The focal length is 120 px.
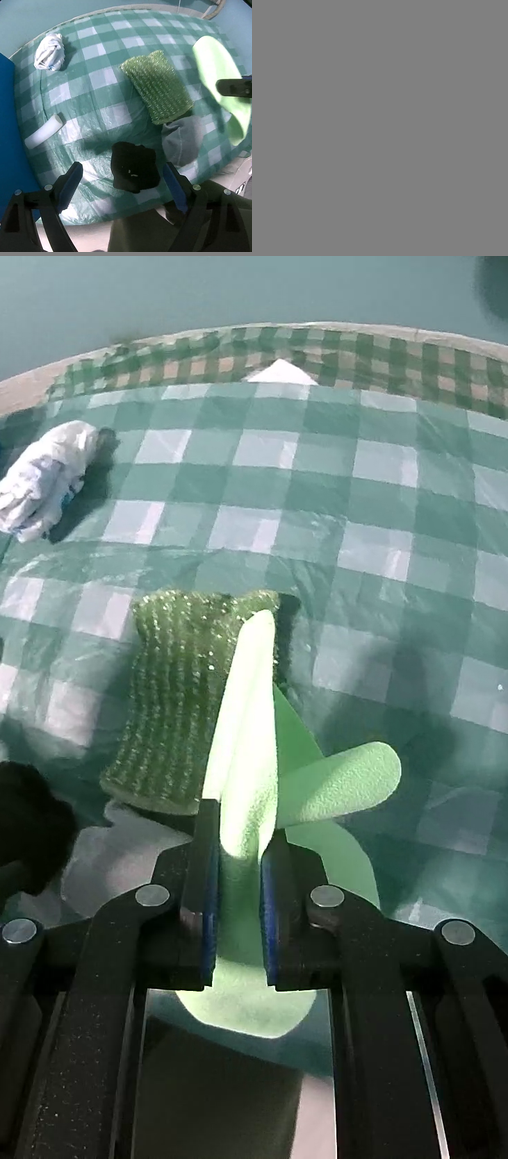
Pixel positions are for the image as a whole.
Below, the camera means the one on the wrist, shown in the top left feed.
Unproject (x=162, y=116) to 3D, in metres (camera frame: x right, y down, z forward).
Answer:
(0.045, -0.012, 0.142)

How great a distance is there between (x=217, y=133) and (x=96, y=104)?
0.21 m

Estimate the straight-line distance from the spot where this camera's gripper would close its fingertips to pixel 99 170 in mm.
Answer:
41

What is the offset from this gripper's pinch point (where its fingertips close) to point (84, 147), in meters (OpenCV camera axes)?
(-0.050, -0.011, 0.020)

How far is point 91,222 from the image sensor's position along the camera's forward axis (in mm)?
138

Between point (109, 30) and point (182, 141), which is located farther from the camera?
point (109, 30)

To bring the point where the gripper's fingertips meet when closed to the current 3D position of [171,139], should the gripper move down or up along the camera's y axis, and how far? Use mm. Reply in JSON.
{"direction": "up", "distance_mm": 25}

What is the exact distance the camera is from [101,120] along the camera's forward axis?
154mm

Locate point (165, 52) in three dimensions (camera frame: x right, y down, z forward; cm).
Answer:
(7.0, -12.8, 17.2)

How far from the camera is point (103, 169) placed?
5.85 inches

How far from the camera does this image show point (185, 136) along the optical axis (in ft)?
0.38

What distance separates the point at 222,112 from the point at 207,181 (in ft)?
0.43

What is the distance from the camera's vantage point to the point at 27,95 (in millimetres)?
147

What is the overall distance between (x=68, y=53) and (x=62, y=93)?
7.6 centimetres

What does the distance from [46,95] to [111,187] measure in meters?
0.17

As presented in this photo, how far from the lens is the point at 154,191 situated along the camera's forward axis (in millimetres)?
151

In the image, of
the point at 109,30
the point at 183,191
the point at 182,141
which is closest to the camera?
the point at 183,191

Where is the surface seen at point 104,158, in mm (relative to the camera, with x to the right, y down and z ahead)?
(-28, 43, 150)

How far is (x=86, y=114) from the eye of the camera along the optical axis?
0.15m

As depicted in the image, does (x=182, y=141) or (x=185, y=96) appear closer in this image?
(x=182, y=141)

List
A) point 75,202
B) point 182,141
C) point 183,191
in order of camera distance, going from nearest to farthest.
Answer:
point 183,191, point 182,141, point 75,202

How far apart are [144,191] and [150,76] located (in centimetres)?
16.1

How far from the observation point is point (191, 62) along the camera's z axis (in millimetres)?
175

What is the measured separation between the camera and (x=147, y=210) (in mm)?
147

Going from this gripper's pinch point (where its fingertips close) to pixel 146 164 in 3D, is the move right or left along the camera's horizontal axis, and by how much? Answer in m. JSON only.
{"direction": "right", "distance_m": 0.024}

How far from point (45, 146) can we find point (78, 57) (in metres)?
0.15

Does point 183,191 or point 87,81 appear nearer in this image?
point 183,191
